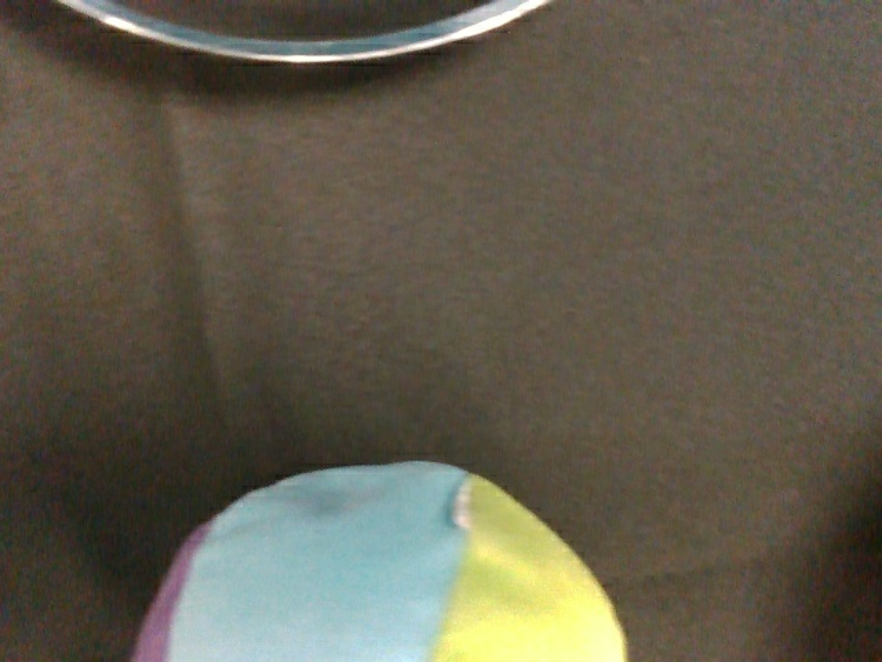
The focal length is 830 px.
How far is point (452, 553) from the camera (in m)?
0.156
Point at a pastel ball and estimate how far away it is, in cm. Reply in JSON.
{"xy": [387, 566], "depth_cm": 15.3}
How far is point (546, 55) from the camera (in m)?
0.233
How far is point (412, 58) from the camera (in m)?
0.233
